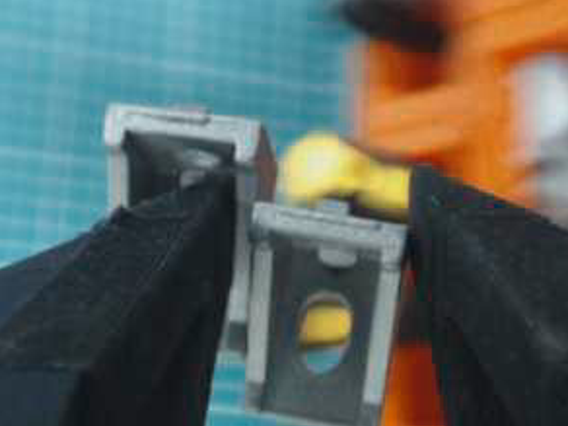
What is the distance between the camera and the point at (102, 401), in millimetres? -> 93
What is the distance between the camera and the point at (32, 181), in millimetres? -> 531
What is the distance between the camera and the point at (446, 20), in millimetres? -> 415
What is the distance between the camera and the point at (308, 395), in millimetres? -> 168
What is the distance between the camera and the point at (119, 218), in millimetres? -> 129
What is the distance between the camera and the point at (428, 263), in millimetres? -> 141
